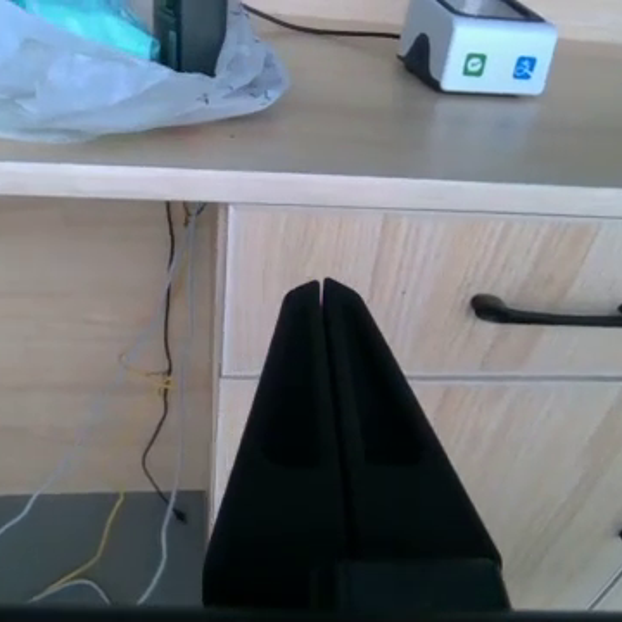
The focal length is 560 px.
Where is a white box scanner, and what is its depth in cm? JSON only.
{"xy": [479, 42], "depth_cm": 42.2}
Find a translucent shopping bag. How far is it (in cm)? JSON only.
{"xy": [57, 73], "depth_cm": 25.4}
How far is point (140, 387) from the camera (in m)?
1.016
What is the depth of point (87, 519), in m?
1.110
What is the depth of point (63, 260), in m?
0.847
